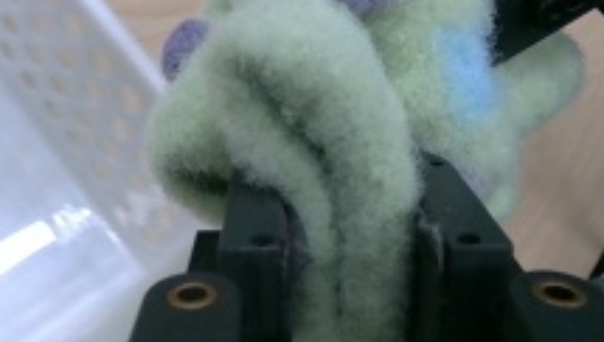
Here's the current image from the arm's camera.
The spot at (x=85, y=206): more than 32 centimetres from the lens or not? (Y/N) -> N
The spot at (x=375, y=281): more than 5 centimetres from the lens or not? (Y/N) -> Y
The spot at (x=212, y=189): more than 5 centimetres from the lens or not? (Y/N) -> Y
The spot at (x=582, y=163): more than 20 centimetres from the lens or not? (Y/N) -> Y
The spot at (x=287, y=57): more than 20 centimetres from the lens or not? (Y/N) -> N
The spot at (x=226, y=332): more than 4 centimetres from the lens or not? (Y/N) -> Y
